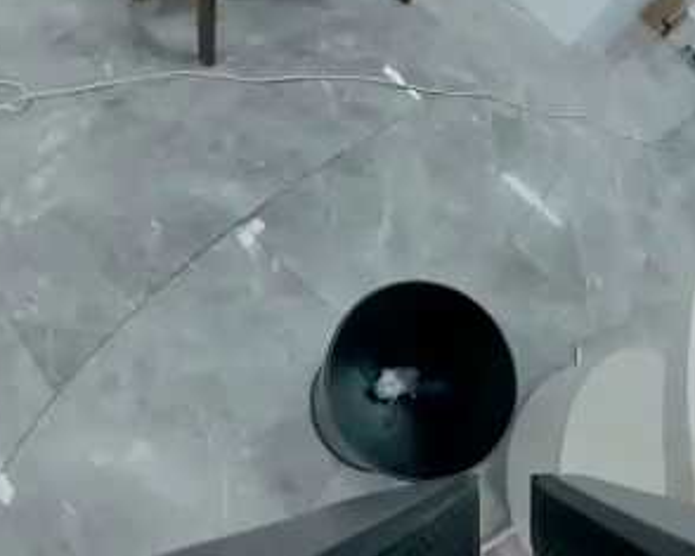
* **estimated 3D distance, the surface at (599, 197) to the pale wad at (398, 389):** 878 mm
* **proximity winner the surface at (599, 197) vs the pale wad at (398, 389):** the pale wad at (398, 389)
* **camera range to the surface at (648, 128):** 1215 mm
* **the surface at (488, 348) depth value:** 421 mm
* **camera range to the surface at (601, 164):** 972 mm
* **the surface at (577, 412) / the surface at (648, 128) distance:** 1630 mm
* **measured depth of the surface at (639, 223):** 896 mm
